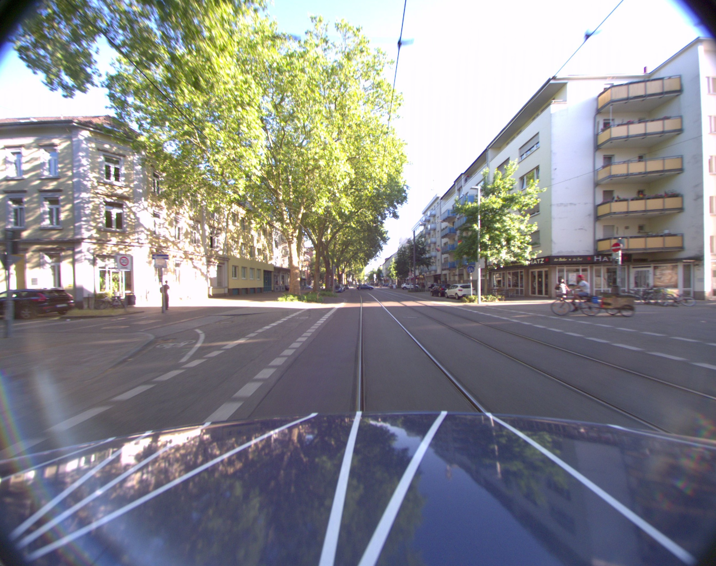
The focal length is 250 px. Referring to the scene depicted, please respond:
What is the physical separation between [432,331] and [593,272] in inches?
776

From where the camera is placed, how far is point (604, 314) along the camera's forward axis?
1069 centimetres

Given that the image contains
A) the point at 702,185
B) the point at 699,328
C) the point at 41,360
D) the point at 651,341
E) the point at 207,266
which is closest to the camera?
the point at 41,360

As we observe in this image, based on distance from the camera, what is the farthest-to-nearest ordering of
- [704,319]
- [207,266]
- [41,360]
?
[207,266], [704,319], [41,360]

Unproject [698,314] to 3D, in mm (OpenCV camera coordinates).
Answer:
(14823, 1231, 10983)

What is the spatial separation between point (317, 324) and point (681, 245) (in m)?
25.8

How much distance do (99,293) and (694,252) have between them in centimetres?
4112

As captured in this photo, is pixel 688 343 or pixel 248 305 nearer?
pixel 688 343

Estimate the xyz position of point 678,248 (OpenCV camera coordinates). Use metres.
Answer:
(22.48, -2.64, 17.74)

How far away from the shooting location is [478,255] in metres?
18.9

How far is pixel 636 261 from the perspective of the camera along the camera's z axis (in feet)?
64.8

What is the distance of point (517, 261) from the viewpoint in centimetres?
1945

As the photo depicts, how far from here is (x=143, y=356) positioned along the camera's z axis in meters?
6.58

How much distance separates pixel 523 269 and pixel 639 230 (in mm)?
8269

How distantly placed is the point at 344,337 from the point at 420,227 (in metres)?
61.4

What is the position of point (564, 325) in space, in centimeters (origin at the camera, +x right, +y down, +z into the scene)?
(730, 142, 895)

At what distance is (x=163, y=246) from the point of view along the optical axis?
21.6 m

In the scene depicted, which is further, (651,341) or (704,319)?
(704,319)

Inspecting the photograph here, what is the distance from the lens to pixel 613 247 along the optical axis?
1537cm

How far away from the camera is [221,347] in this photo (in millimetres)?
7216

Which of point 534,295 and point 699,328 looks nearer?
point 699,328

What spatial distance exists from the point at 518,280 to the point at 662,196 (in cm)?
1273

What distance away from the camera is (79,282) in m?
17.3
